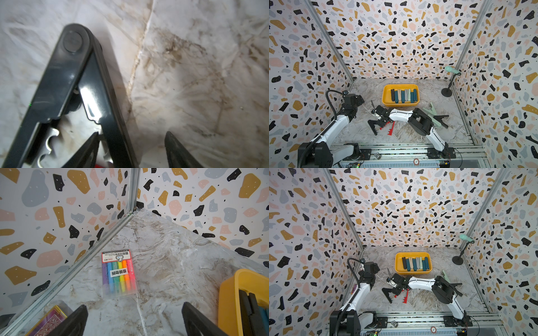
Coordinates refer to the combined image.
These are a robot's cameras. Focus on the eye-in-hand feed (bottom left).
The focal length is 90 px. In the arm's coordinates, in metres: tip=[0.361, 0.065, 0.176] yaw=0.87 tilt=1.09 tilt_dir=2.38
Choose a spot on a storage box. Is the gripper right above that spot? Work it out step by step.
Storage box: pixel (233, 291)
Going straight down, the gripper lands at: (124, 318)
Offset right in the picture ≈ 0.252 m
Offset up in the picture ≈ 0.049 m
Picture right, in the arm's axes = (cos(yaw), sin(yaw)) = (cos(0.87), sin(0.87)) = (0.645, 0.764)
Picture up, in the arm's axes = (-sin(yaw), cos(yaw)) = (-0.764, 0.645)
Move = offset right × picture right + offset up × picture up = 0.252 × (0.645, 0.764) + 0.049 × (-0.764, 0.645) = (0.125, 0.224) m
Target = tip + move = (0.361, 0.065) + (0.125, 0.224) = (0.486, 0.289) m
Distance to move = √(0.125² + 0.224²) = 0.257 m
Lined up (within 0.02 m)? 0.257 ≥ 0.02, so no
